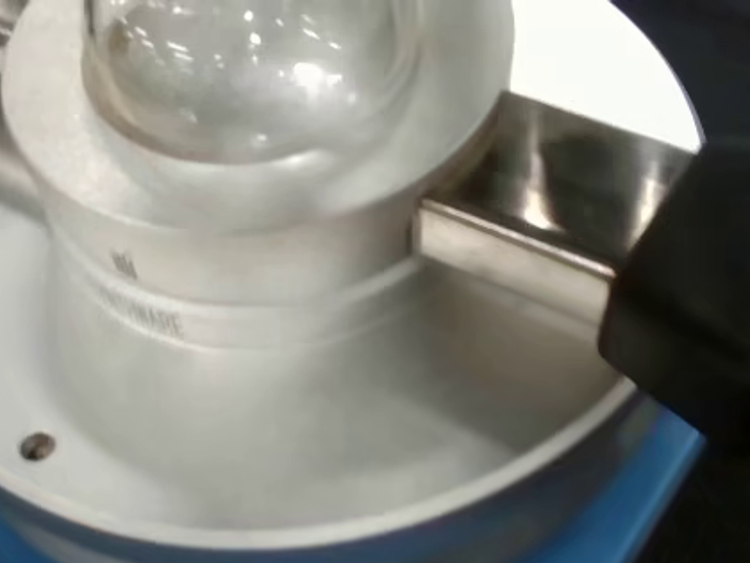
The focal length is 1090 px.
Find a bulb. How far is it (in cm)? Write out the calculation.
Position in the image: (220, 81)
Opposite edges: (86, 82), (406, 82)
Span in pixels = 406 - 86 = 320 px
Actual span ≈ 4.8 cm
Depth = focal length · actual span / span in pixels = 1090 · 4.8 / 320 = 16.4 cm
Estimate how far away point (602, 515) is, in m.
0.186
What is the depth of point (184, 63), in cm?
15.8
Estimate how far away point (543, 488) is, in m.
0.161
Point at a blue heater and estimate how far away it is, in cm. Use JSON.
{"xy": [200, 517], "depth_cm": 15.5}
